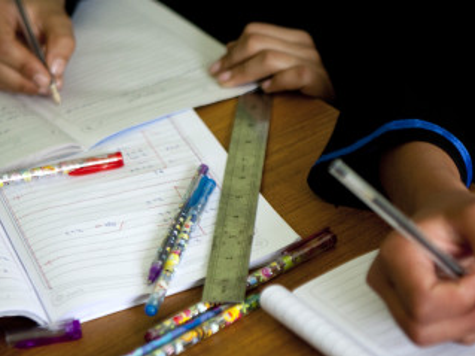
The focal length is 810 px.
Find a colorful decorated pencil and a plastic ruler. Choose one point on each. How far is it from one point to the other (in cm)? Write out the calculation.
Colorful decorated pencil: pixel (256, 277), depth ≈ 47.2 cm
Plastic ruler: pixel (238, 201), depth ≈ 52.8 cm
Gap across the image ≈ 4.6 cm
Depth gap = 52.8 - 47.2 = 5.6 cm
Straight-line distance = √(gap across the image² + depth gap²) = √(4.6² + 5.6²) = 7.2 cm
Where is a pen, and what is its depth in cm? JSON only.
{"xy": [27, 176], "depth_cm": 54.4}
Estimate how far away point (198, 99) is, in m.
0.629
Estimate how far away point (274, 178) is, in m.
0.553
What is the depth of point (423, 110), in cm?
51.4
